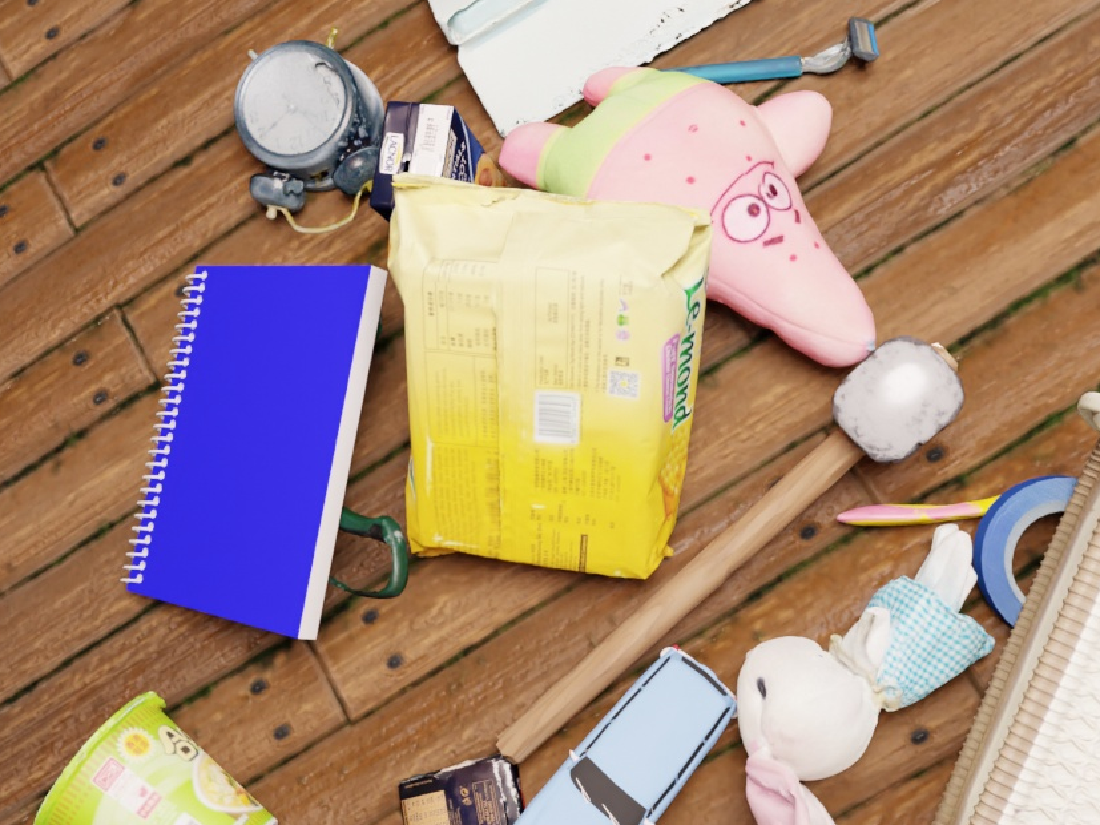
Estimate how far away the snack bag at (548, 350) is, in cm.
64.1
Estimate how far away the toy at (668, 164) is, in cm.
68.6
